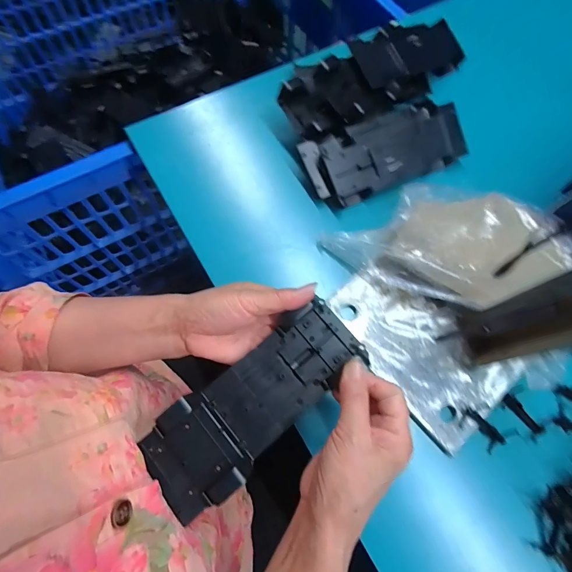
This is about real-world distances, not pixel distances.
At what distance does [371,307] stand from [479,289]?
110mm

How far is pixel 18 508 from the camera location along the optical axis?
0.573 feet

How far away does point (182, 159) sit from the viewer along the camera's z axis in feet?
1.46

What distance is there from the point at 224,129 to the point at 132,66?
1.835ft

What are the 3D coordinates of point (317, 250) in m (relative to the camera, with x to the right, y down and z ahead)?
(0.039, -0.043, 0.415)

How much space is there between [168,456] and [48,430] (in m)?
0.09

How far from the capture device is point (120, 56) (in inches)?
33.58

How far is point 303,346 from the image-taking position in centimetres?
29.6

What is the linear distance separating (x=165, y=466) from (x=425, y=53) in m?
0.62

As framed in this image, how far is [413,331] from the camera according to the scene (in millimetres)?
377

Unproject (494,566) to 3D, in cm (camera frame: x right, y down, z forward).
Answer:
(19.1, 25.8, 31.4)

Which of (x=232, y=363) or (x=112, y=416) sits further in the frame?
(x=232, y=363)

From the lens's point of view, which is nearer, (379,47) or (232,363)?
(232,363)

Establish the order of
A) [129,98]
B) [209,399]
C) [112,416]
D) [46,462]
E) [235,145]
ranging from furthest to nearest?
[129,98]
[235,145]
[209,399]
[112,416]
[46,462]

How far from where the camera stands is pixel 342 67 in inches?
17.39

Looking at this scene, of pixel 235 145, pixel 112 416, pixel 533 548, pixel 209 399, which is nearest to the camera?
pixel 112 416

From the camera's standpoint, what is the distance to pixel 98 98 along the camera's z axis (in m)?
0.79

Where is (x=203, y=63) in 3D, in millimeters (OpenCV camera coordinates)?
(-196, -529, 814)

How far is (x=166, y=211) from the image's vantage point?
0.62m

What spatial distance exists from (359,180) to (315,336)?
21.7cm

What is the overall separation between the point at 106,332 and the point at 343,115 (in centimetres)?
37.3

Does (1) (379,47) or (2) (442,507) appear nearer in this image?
(2) (442,507)

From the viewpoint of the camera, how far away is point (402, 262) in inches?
14.80
